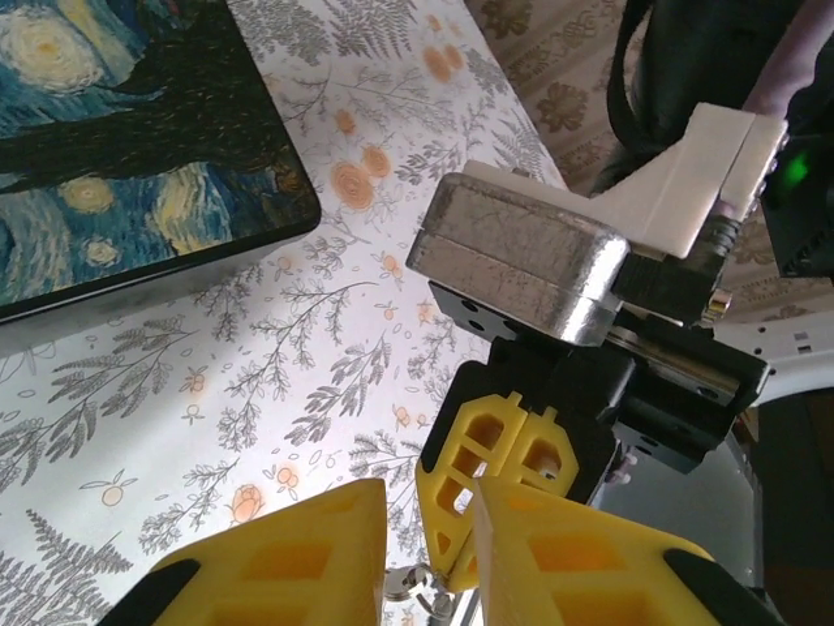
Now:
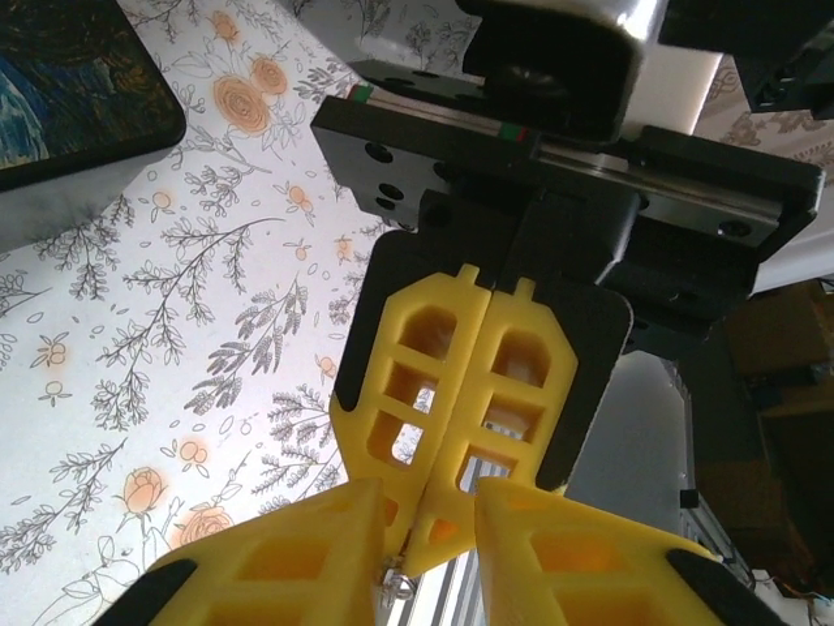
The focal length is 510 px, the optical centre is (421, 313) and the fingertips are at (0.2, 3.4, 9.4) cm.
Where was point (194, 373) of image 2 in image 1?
[295, 410]
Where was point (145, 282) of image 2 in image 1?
[265, 330]
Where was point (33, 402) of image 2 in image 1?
[177, 419]
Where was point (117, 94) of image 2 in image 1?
[278, 193]
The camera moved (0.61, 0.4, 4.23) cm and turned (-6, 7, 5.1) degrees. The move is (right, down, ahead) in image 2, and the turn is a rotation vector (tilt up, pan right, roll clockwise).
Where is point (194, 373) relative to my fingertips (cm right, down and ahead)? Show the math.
Match in image 1: (295, 410)
Lens distortion: small
Without the rotation = (295, 410) rotated by (6, -7, -5.1) degrees = (236, 372)
Parallax in x = 236 - 194 = 42 px
Pixels from centre = 236 - 421 = -185 px
Depth = (focal length * move right - pixels from centre * move ahead) / parallax = (510 * 0.61 - (-185) * 4.23) / 42 = (311.1 - (-782.55)) / 42 = 1093.65 / 42 = 26.0 cm
Right of the camera = (x - centre x) * depth / focal length = (194 - 421) * 26.0 / 510 = -11.6 cm
Down from the camera = (y - centre y) * depth / focal length = (373 - 313) * 26.0 / 510 = 3.1 cm
From the fingertips = (right, down, depth) - fingertips = (-11.6, 3.1, 26.0) - (0.2, 3.4, 9.4) = (-11.8, -0.3, 16.6) cm
Between the fingers? no
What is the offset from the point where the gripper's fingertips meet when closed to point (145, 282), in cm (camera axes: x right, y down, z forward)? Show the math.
Match in image 1: (265, 330)
Lens distortion: small
Without the rotation = (265, 330) rotated by (6, -7, -5.1) degrees = (194, 293)
Parallax in x = 194 - 145 = 49 px
Pixels from centre = 194 - 421 = -227 px
Depth = (focal length * move right - pixels from centre * move ahead) / parallax = (510 * 0.61 - (-227) * 4.23) / 49 = (311.1 - (-960.21)) / 49 = 1271.31 / 49 = 25.9 cm
Right of the camera ≈ -14.2 cm
Down from the camera ≈ -1.6 cm
From the fingertips = (right, down, depth) - fingertips = (-14.2, -1.6, 25.9) - (0.2, 3.4, 9.4) = (-14.4, -5.0, 16.5) cm
Between the fingers? no
